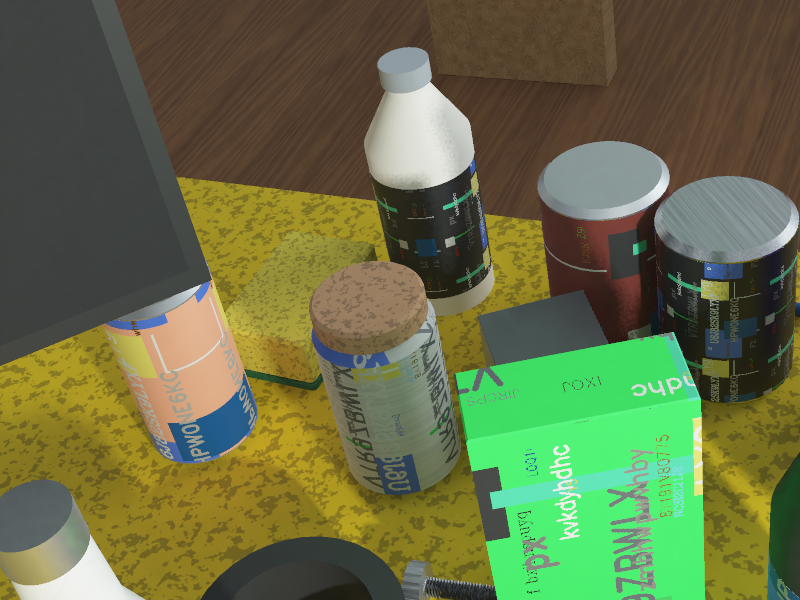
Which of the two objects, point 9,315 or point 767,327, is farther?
point 767,327

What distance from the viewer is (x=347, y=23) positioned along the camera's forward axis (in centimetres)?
267.9

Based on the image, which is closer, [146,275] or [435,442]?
[146,275]

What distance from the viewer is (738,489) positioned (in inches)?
25.33

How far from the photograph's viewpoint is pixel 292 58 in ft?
8.53

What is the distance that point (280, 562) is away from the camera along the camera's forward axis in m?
0.60

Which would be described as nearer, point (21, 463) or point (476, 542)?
point (476, 542)

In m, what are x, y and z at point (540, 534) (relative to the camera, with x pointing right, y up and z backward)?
(0.056, -0.093, -0.487)

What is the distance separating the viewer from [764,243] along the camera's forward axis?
621 mm

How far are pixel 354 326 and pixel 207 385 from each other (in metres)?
0.12

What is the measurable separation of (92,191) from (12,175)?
1.43 inches

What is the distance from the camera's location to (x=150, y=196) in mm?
569

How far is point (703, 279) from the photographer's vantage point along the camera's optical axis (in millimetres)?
633

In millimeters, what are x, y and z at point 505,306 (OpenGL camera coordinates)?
(68, -4, -787)

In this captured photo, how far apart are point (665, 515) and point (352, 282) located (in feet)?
0.72

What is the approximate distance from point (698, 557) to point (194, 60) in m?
2.33

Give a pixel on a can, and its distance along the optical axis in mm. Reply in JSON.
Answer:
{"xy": [605, 232], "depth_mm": 671}

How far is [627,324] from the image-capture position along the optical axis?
0.71 metres
